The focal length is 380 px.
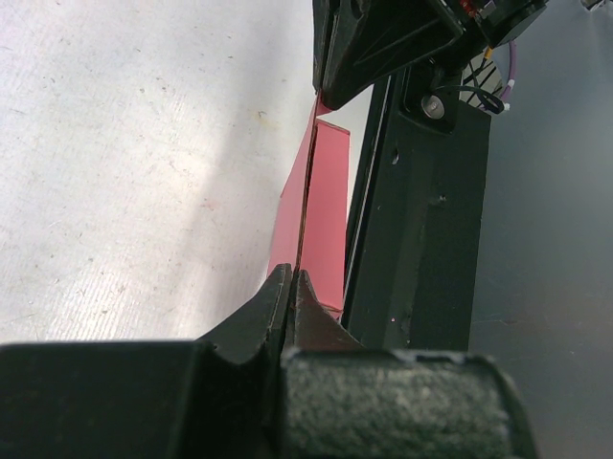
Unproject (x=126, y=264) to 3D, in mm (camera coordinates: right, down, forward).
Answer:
(-133, 23, 281)

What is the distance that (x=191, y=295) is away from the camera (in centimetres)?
29.3

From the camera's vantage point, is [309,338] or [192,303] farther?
[192,303]

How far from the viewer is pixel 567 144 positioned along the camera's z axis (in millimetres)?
499

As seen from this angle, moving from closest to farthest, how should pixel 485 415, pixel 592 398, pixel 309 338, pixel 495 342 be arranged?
pixel 485 415 → pixel 309 338 → pixel 495 342 → pixel 592 398

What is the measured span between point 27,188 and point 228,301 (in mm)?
167

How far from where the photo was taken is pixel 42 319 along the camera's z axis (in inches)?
10.03

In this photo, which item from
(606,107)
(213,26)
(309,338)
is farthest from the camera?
(606,107)

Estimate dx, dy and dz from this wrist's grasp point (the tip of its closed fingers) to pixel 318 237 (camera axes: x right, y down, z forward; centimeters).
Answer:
(1.2, -1.5, 3.1)

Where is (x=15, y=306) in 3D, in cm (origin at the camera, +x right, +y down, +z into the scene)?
(-19.5, 4.9, 25.1)

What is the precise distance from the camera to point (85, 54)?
30.4cm

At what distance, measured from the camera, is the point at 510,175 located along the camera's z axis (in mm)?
451

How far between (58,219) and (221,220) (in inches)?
4.64

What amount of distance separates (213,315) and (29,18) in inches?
10.85

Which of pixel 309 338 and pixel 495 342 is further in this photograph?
pixel 495 342

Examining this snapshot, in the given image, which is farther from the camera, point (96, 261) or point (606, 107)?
point (606, 107)

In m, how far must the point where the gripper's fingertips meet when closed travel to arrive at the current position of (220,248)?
0.172

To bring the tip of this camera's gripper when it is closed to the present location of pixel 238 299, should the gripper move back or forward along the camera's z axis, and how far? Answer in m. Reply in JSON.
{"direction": "forward", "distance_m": 0.156}

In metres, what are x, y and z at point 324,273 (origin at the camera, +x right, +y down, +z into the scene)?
(0.009, 0.018, 0.172)

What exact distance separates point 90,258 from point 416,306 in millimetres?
283

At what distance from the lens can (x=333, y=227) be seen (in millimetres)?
189

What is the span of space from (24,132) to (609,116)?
2.350ft

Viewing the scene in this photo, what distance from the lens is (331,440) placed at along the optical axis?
0.029 meters

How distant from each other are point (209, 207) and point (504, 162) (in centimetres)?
35.6

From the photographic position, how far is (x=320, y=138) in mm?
223

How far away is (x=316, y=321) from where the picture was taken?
0.090 m

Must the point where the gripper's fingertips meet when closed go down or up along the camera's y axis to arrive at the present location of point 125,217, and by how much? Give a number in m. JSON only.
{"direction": "up", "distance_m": 0.030}
